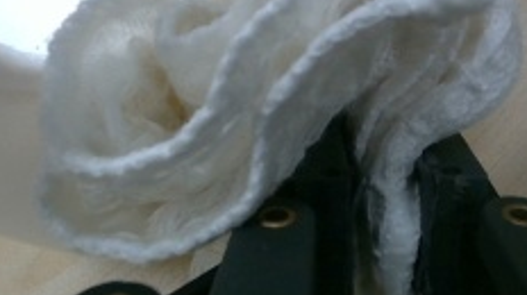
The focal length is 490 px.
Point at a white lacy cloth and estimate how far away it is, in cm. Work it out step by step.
Position in the image: (321, 12)
Endpoints: (49, 62), (471, 124)
Apparent size = sqrt((471 - 49)**2 + (124 - 62)**2) = 427 px
Physical size ~ 7.8 cm
Depth = focal length * physical size / apparent size = 490 * 7.8 / 427 = 9.0 cm
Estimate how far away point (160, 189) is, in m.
0.09
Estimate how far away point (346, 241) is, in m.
0.08
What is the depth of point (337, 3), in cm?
8.2
